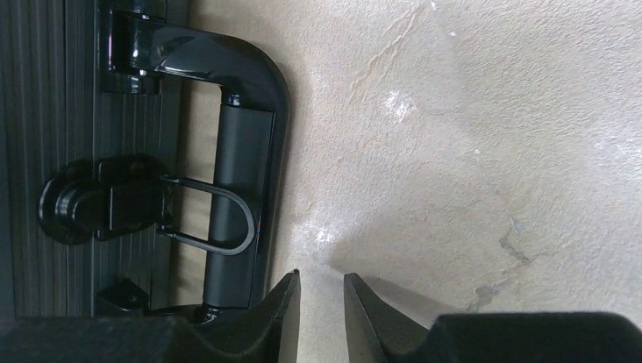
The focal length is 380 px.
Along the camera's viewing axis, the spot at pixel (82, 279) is 0.154 m out.
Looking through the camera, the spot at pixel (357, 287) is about 0.118 m away.
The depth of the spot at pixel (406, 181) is 0.144 m.
